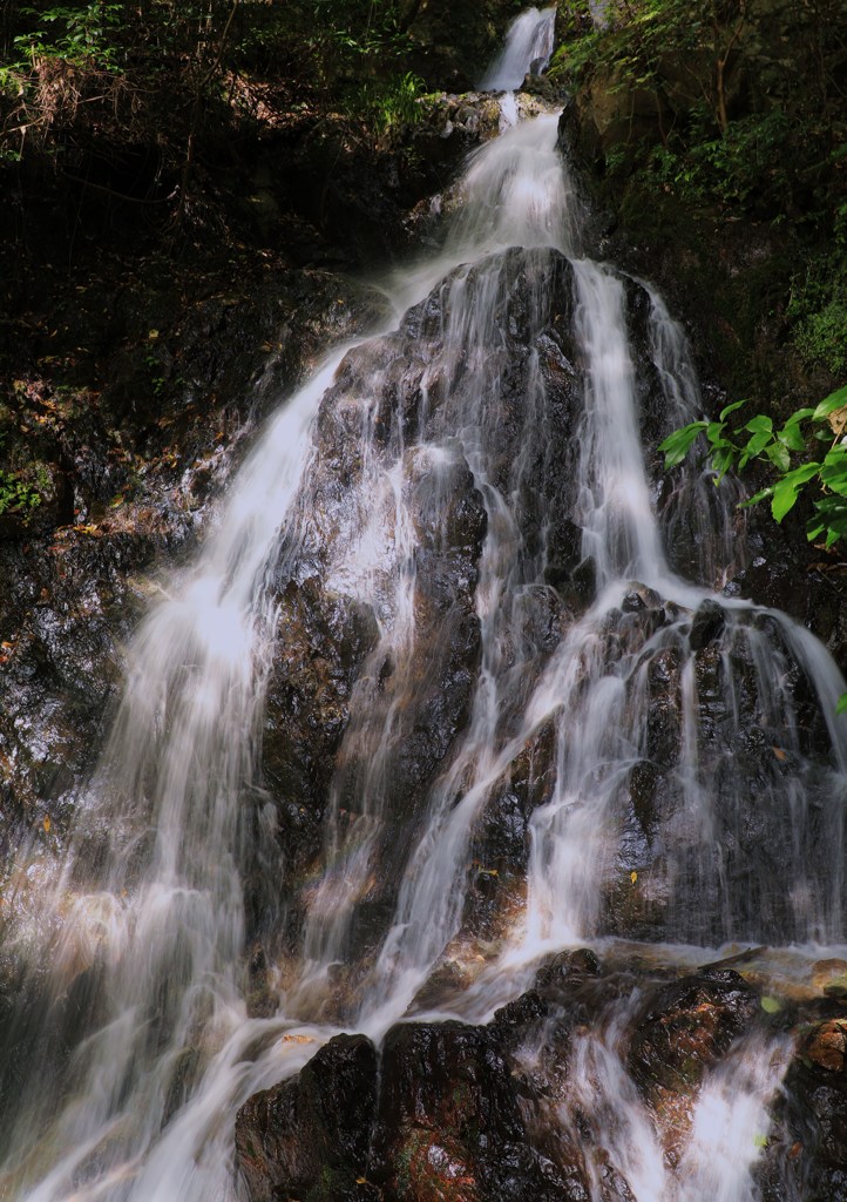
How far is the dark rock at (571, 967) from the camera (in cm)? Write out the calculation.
Opposite edges: (535, 974), (600, 965)
Actual span ≈ 32.1 cm
Span in the image = √((600 − 535)² + (974 − 965)²) = 66 px
Focal length ≈ 790 px
Depth = focal length × actual span / span in the image = 790 × 32.1 / 66 = 384.2 cm
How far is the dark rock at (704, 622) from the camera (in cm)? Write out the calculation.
Opposite edges: (710, 599), (697, 651)
Actual span ≈ 32.6 cm
Span in the image = √((710 − 697)² + (651 − 599)²) = 54 px
Depth = focal length × actual span / span in the image = 790 × 32.6 / 54 = 476.9 cm
